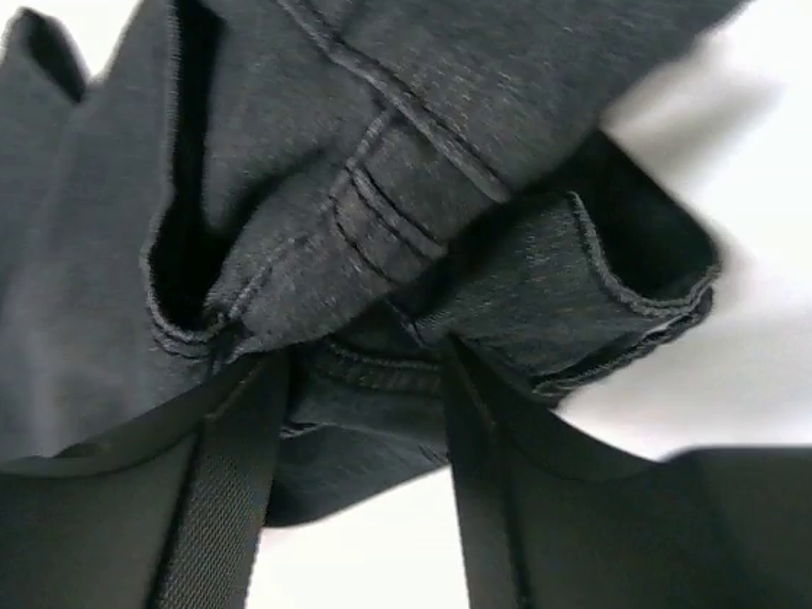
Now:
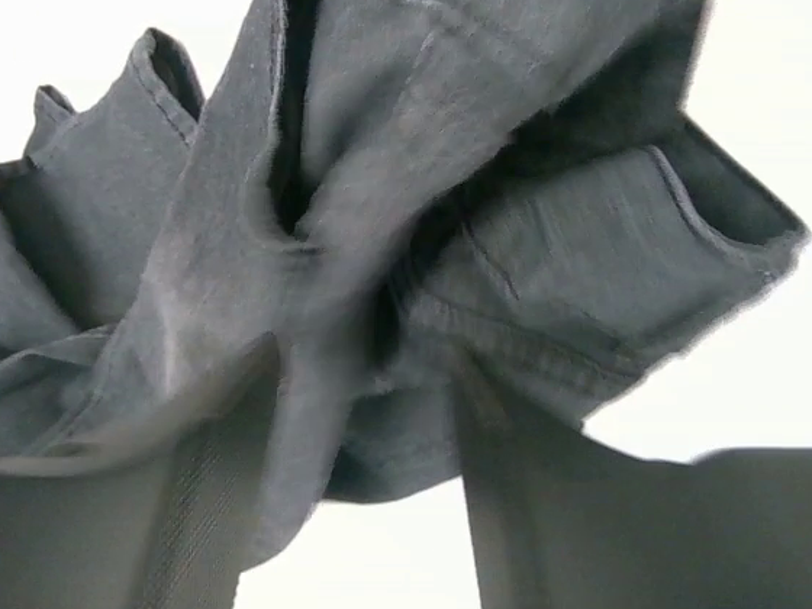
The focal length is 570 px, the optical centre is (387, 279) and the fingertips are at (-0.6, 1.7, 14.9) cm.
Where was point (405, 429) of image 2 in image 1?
[320, 456]
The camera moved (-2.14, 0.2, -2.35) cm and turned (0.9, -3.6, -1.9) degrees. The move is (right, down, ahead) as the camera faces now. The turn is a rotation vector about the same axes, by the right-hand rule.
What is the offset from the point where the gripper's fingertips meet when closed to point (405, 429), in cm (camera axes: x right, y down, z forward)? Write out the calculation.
Match in image 1: (320, 456)
Lens distortion: small
With the camera's turn undone = (320, 456) rotated by (-0.9, 3.6, 1.9) degrees = (350, 463)
Shift in x = 350 - 405 = -55 px
Pixels from centre = 350 - 387 = -37 px
Depth = (focal length * move right - pixels from centre * move ahead) / shift = (570 * (-2.14) - (-37) * (-2.35)) / (-55) = (-1219.8 - 86.95) / (-55) = -1306.75 / (-55) = 23.8 cm
Right of the camera = (x - centre x) * depth / focal length = (405 - 387) * 23.8 / 570 = 0.8 cm
Down from the camera = (y - centre y) * depth / focal length = (429 - 279) * 23.8 / 570 = 6.3 cm
From the fingertips = (right, down, depth) - fingertips = (0.8, 6.3, 23.8) - (-0.6, 1.7, 14.9) = (1.4, 4.6, 8.9) cm
Would closing now pinch that exact spot? no
